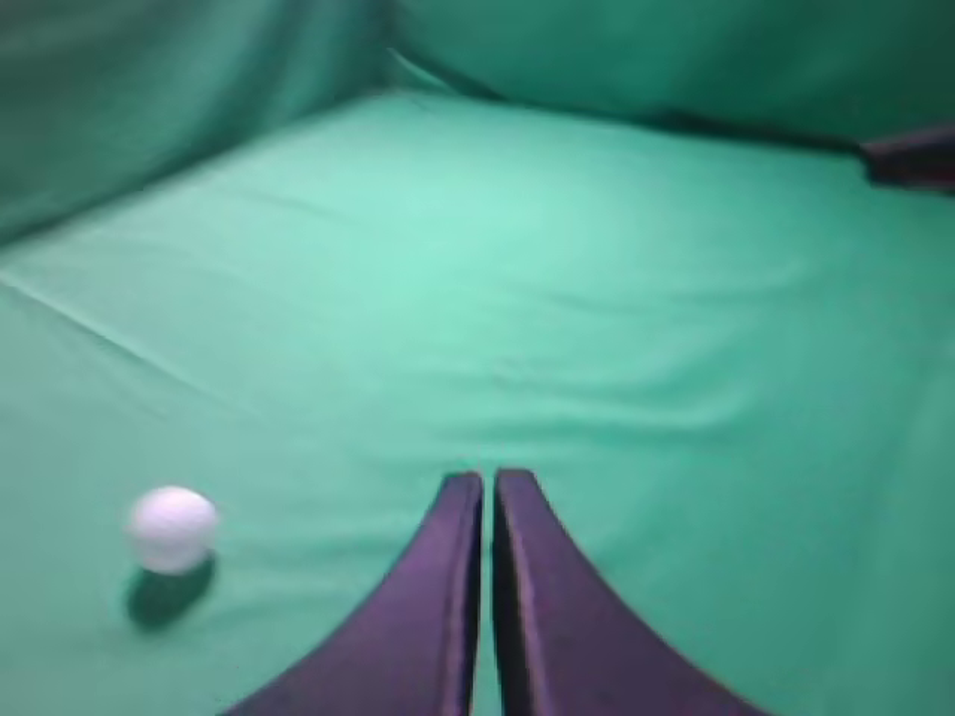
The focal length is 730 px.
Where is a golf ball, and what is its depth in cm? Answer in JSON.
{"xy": [173, 521], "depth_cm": 34.3}
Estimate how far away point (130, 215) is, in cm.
67.2
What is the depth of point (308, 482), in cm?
41.0
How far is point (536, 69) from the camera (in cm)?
81.8
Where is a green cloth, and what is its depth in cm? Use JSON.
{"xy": [420, 287], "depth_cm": 56.5}
